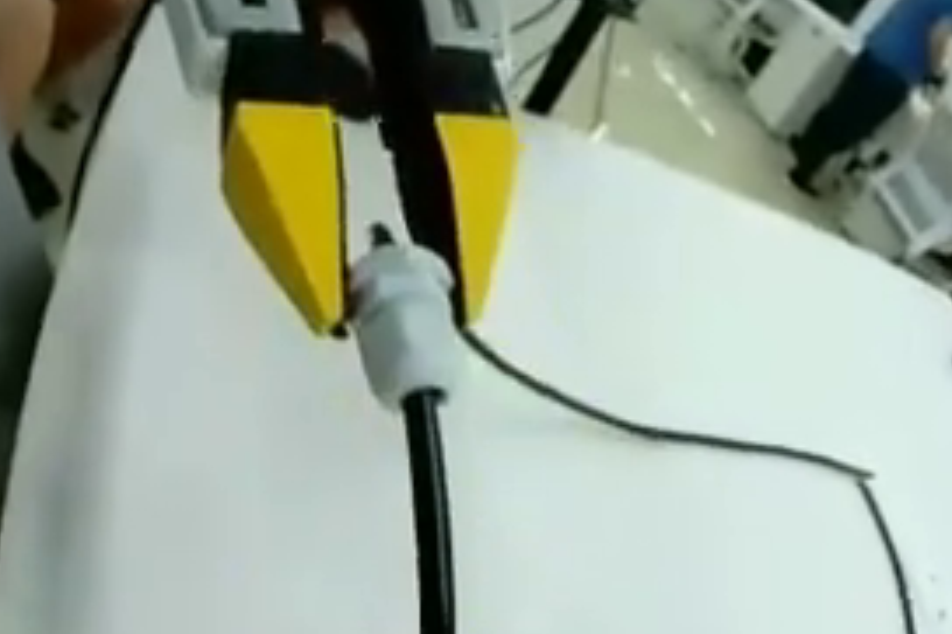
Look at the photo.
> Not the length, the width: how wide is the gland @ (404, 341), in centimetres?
1.9
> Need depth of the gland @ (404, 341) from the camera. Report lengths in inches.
5.2
